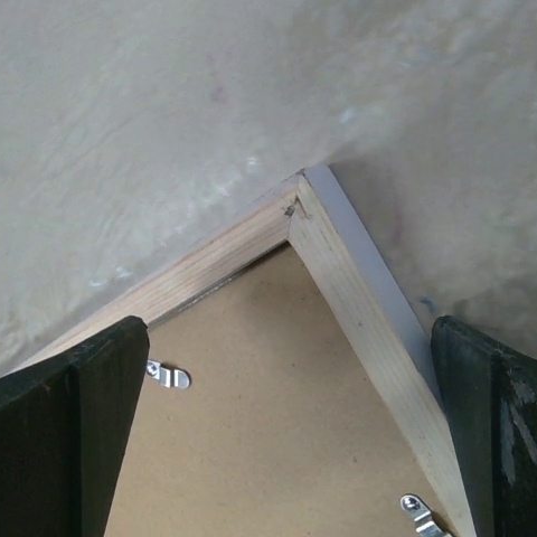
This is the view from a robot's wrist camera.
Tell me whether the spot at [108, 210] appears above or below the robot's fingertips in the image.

Above

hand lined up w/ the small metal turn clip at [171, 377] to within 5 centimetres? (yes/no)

No

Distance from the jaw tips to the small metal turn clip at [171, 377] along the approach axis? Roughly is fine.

1 centimetre

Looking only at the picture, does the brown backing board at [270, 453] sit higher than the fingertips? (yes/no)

No

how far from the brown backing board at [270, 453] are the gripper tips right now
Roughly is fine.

6 centimetres

